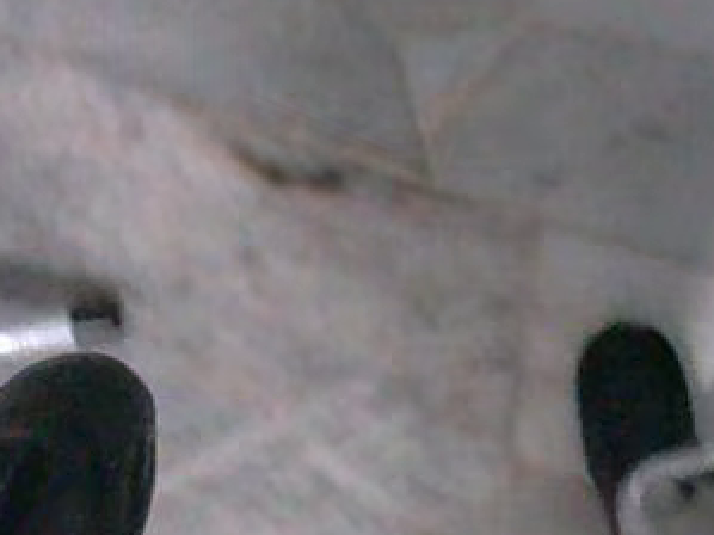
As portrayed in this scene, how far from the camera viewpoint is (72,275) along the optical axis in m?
0.68

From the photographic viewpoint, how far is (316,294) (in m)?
0.65

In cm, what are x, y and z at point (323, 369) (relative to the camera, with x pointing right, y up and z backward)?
(-2.1, -6.8, -64.7)

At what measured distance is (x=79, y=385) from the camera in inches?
3.57

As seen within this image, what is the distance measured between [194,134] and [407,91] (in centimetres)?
14.3

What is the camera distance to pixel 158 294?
665 millimetres

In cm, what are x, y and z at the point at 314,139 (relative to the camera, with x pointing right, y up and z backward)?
(-2.7, 8.1, -64.6)

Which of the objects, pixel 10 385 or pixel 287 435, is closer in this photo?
pixel 10 385

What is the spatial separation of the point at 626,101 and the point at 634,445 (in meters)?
0.21

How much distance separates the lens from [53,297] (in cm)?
67.6

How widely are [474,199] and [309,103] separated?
0.12m

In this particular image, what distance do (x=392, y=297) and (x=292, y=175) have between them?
0.338 ft

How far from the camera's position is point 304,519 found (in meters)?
0.65

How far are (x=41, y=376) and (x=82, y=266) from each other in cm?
60.2

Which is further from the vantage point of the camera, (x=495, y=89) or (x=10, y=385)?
(x=495, y=89)

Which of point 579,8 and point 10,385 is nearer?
point 10,385

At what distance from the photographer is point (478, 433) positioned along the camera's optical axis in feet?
2.06

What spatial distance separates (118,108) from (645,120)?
34.3 cm

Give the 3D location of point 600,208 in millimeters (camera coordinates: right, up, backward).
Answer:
(154, 36, -615)

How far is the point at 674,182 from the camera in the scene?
1.992ft

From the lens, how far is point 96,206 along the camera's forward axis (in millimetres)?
671
